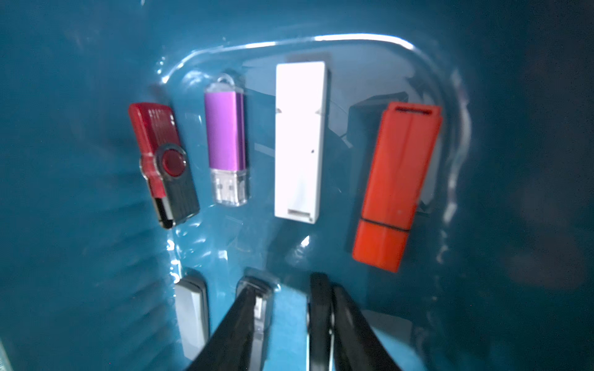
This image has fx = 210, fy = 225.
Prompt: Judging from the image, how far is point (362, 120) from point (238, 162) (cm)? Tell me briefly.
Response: approx 5.7 centimetres

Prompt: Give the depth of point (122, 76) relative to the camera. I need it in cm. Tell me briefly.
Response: Roughly 8.4 centimetres.

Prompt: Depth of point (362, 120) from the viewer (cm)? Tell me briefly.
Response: Roughly 7.9 centimetres from the viewpoint.

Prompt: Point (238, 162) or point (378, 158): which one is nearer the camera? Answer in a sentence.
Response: That's point (378, 158).

